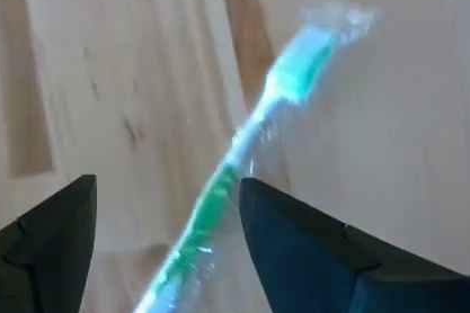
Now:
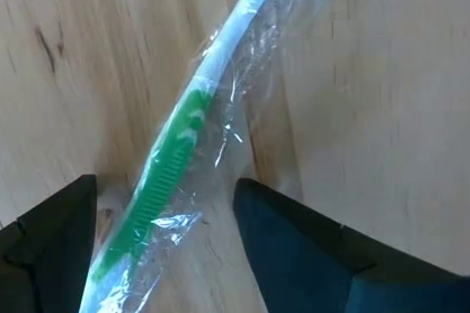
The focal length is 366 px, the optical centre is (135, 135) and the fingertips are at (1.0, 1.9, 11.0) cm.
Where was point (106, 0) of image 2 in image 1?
[170, 105]
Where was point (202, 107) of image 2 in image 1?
[231, 175]
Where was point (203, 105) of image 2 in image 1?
[232, 173]
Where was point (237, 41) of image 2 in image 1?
[253, 136]
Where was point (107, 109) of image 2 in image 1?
[168, 173]
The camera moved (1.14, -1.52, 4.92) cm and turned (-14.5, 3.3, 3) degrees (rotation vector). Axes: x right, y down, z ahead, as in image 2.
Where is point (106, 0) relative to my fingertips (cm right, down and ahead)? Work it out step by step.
In image 1: (170, 105)
Lens distortion: small
Without the rotation = (170, 105) rotated by (14.5, -3.3, -3) degrees = (146, 7)
Shift in x = 146 - 106 = 40 px
Pixels from centre = 146 - 135 = 11 px
Depth = (focal length × move right - pixels from centre × move ahead) / shift = (366 × 1.14 - 11 × 4.92) / 40 = (417.24 - 54.12) / 40 = 363.12 / 40 = 9.1 cm
Right of the camera = (x - centre x) × depth / focal length = (106 - 135) × 9.1 / 366 = -0.7 cm
Down from the camera = (y - centre y) × depth / focal length = (0 - 135) × 9.1 / 366 = -3.4 cm
Offset = (right, down, depth) - fingertips = (-0.7, -3.4, 9.1) - (1.0, 1.9, 11.0) = (-1.7, -5.3, -1.9) cm
Between the fingers? no
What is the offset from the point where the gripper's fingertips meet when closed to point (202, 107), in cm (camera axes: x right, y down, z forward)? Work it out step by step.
In image 1: (231, 175)
Lens distortion: small
Without the rotation = (231, 175) rotated by (14.5, -3.3, -3) degrees = (209, 77)
Shift in y = 77 - 107 = -30 px
Pixels from centre = 77 - 135 = -58 px
Depth = (focal length × move down - pixels from centre × move ahead) / shift = (366 × (-1.52) - (-58) × 4.92) / (-30) = (-556.32 - (-285.36)) / (-30) = -270.96 / (-30) = 9.0 cm
Right of the camera = (x - centre x) × depth / focal length = (202 - 135) × 9.0 / 366 = 1.6 cm
Down from the camera = (y - centre y) × depth / focal length = (107 - 135) × 9.0 / 366 = -0.7 cm
Offset = (right, down, depth) - fingertips = (1.6, -0.7, 9.0) - (1.0, 1.9, 11.0) = (0.6, -2.6, -2.0) cm
Between the fingers? no
